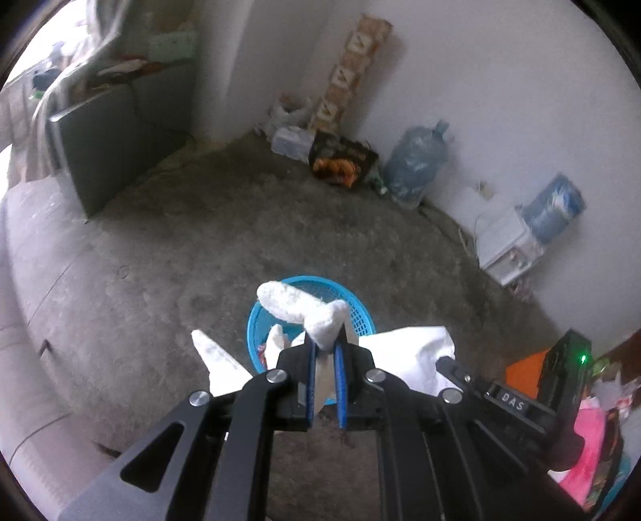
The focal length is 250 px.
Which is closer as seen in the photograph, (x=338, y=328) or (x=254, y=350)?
(x=338, y=328)

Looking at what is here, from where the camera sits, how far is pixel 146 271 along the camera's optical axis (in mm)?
574

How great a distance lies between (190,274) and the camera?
62.5cm

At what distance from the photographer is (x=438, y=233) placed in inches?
48.16

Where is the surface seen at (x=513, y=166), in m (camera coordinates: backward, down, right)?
(-0.981, -0.589, 1.084)

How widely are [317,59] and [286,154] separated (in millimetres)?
610

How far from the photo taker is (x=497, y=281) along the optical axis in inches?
48.79

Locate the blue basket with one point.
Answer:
[360,316]

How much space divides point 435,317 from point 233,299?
0.732 m

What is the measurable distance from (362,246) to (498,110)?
1065mm

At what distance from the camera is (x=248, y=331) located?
0.405 m

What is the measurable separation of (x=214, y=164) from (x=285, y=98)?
0.605m

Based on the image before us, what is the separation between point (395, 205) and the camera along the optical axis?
1.197 m

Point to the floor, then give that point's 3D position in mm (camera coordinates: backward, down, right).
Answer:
(200, 248), at (-681, -66, -361)

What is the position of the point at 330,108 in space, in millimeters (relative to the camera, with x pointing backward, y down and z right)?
(-1041, -809, 51)

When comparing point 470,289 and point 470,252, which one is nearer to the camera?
point 470,289

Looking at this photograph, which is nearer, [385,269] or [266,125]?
[385,269]

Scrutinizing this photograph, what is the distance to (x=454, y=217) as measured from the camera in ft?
4.486

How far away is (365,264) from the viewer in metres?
0.889
